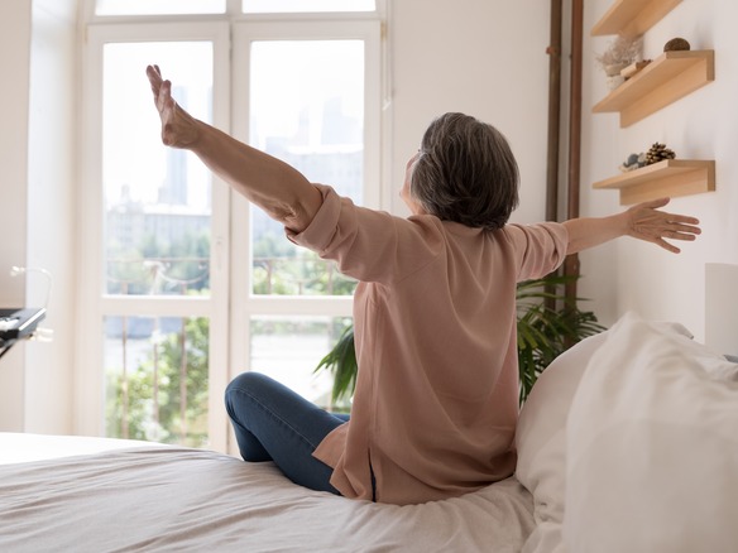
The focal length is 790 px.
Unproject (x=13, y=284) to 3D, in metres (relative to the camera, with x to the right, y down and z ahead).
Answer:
(-1.50, 0.03, 3.26)

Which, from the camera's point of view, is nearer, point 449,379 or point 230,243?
point 449,379

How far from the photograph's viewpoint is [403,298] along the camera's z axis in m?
1.42

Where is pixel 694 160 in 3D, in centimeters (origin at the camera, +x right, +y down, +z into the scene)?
(81, -29, 201)

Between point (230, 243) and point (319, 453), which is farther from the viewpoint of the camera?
point (230, 243)

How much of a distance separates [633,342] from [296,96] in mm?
2908

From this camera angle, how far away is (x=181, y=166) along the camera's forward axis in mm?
3737

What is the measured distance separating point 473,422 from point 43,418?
2.51m

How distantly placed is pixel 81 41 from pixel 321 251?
2909 millimetres

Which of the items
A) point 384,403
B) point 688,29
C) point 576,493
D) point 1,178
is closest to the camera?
point 576,493

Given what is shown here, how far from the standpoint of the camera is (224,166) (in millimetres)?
1231

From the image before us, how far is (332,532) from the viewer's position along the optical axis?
1291 mm

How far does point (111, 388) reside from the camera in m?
3.76

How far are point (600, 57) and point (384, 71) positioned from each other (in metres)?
1.16

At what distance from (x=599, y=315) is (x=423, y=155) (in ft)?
6.42

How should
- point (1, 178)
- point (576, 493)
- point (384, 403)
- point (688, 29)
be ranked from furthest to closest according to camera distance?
point (1, 178), point (688, 29), point (384, 403), point (576, 493)

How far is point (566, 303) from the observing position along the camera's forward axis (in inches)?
128

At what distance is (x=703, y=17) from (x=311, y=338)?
2189 millimetres

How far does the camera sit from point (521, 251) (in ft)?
5.49

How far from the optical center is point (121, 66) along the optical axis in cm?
372

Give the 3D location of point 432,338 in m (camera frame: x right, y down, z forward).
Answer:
(0.12, 0.12, 1.48)

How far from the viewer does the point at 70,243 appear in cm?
367

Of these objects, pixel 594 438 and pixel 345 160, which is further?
pixel 345 160
